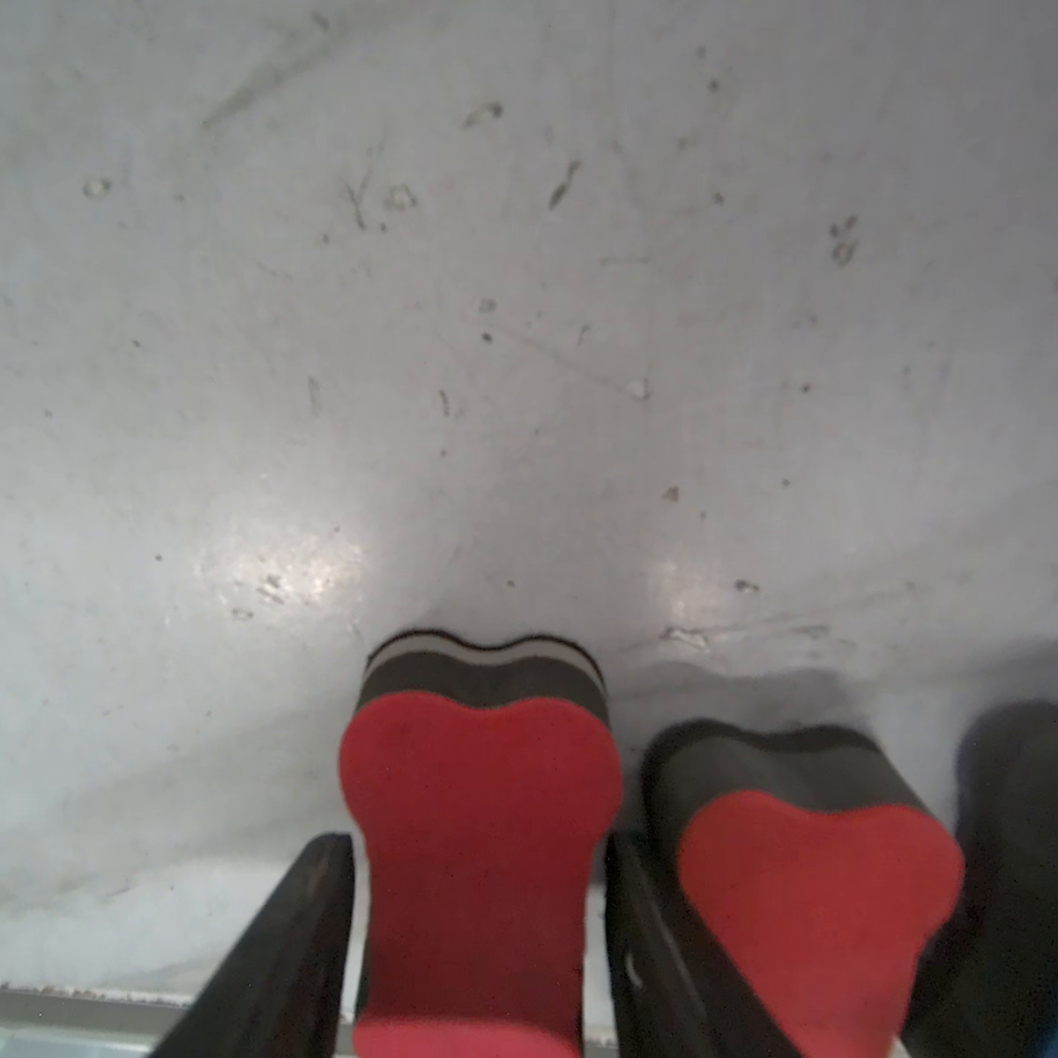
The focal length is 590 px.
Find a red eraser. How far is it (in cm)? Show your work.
Location: (480, 879)
Edge pixels: (365, 844), (598, 844)
Size in the image = 598 - 365 = 233 px
Physical size ≈ 3.2 cm
Depth = focal length · physical size / size in the image = 590 · 3.2 / 233 = 8.1 cm
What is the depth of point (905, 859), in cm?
7.8
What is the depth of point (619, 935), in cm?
9.0
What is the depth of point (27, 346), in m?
0.085
